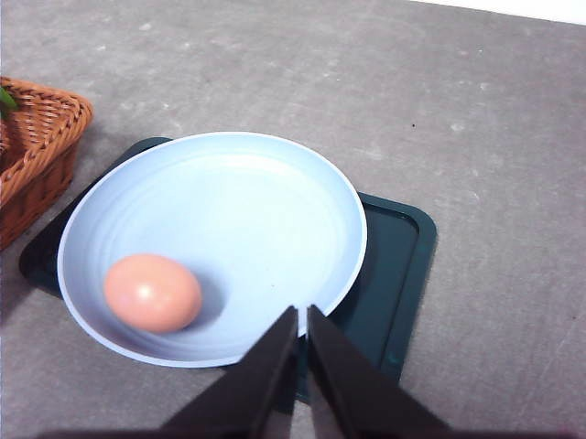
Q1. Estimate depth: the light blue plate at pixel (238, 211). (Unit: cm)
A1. about 31.5 cm

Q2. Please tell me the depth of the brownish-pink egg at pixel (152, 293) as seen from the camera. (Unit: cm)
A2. about 22.6 cm

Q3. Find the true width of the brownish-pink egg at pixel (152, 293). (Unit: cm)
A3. about 5.3 cm

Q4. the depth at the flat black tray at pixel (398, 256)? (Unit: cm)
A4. about 29.2 cm

